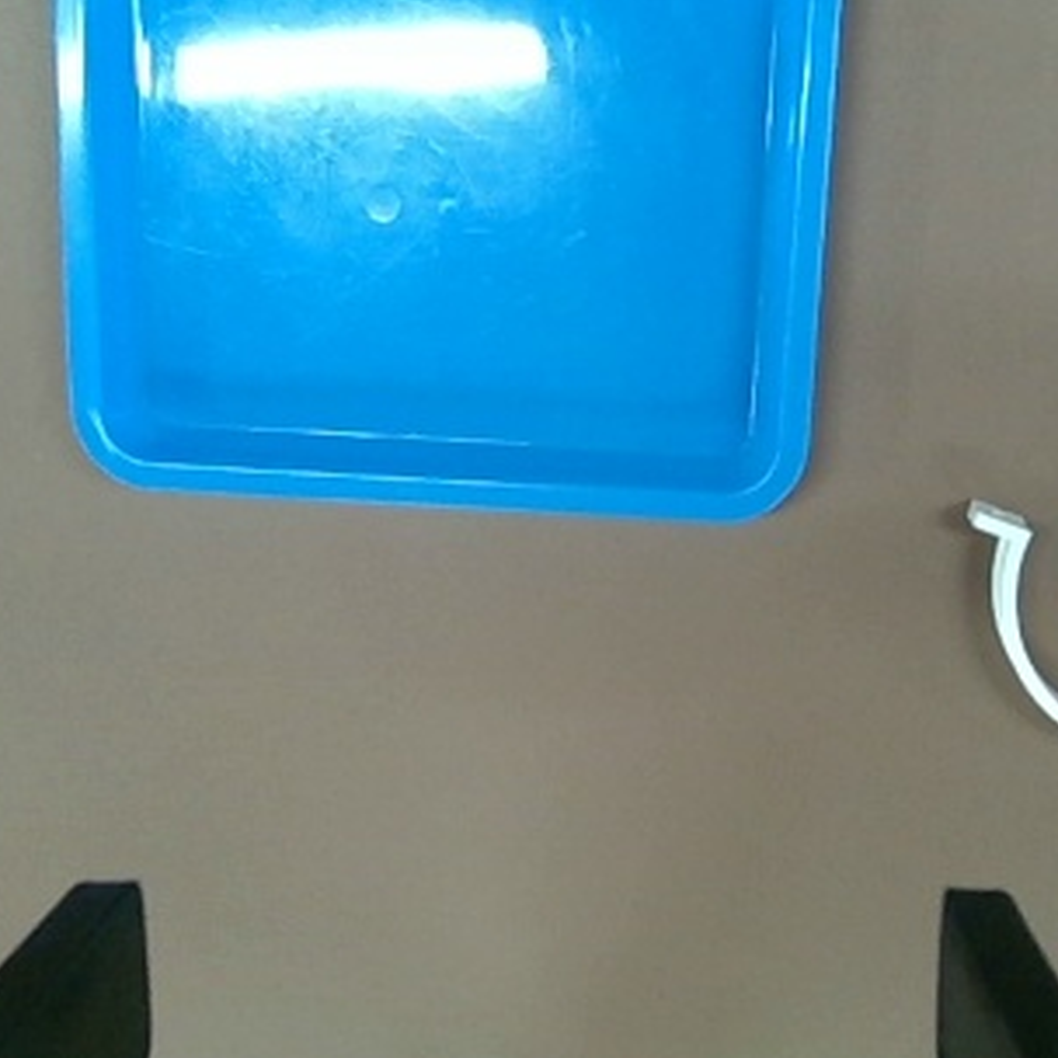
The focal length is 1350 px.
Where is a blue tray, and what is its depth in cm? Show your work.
Position in the image: (450, 172)
Edge pixels: (65, 182), (827, 210)
Apparent size = sqrt((827 - 65)^2 + (210 - 182)^2) = 763 px
Actual size ≈ 33.1 cm
Depth = focal length * actual size / apparent size = 1350 * 33.1 / 763 = 58.6 cm
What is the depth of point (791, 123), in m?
0.573
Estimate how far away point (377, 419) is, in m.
0.629
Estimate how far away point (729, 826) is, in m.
0.664
